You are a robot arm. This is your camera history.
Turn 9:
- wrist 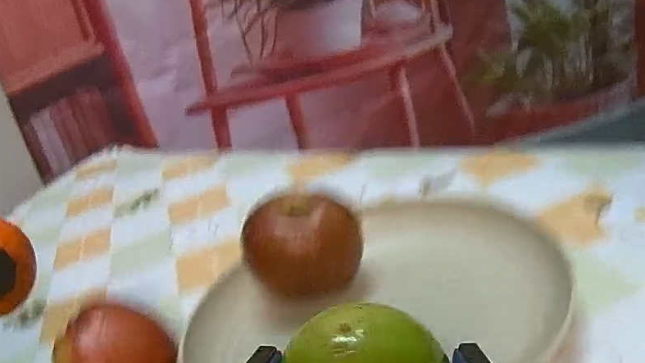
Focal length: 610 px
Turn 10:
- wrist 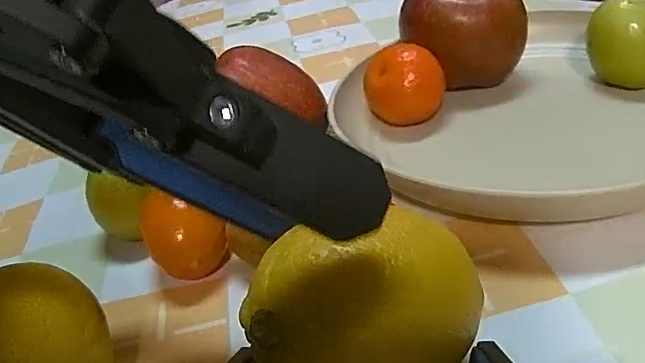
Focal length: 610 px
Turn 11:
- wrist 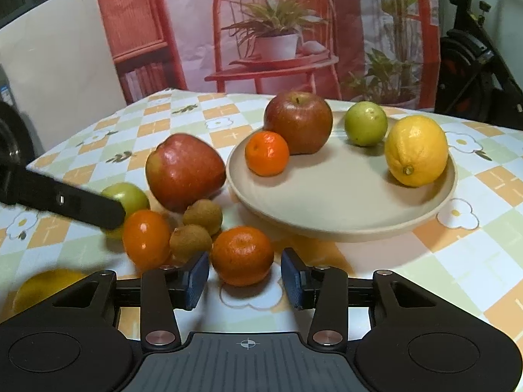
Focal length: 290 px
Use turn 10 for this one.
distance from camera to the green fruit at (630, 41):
269 mm
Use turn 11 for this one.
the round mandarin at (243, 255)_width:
32 mm
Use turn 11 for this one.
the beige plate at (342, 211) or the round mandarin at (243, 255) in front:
the round mandarin
